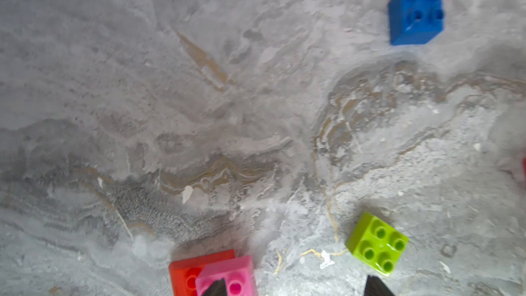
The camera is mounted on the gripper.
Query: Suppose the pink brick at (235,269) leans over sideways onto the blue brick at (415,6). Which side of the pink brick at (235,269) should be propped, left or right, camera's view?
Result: right
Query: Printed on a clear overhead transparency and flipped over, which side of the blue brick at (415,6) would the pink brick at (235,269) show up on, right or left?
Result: right
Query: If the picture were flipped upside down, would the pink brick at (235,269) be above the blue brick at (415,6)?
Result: yes
